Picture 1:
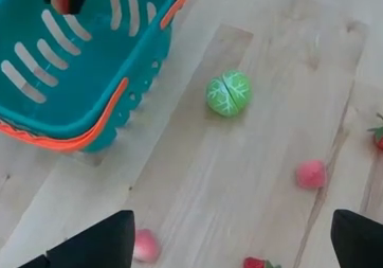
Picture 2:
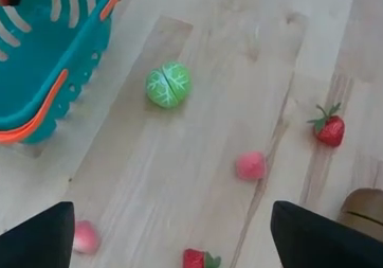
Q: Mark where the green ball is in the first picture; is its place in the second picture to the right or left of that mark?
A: left
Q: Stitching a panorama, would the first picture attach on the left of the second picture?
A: yes
